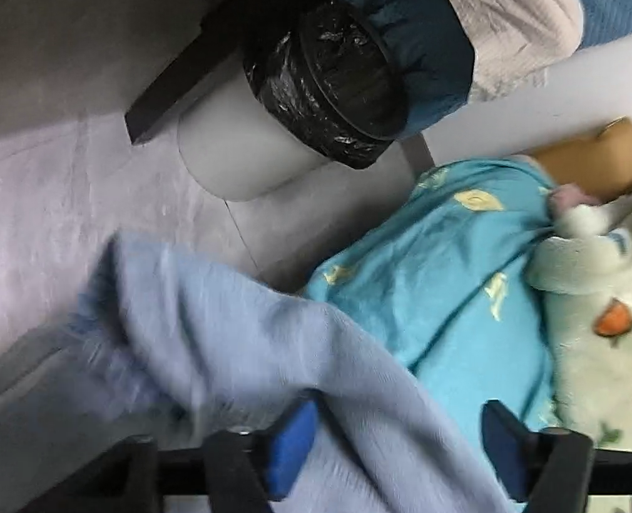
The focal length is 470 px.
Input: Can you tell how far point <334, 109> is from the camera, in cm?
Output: 48.0
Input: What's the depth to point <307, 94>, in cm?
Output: 47.3
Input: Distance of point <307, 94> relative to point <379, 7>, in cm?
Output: 20.4
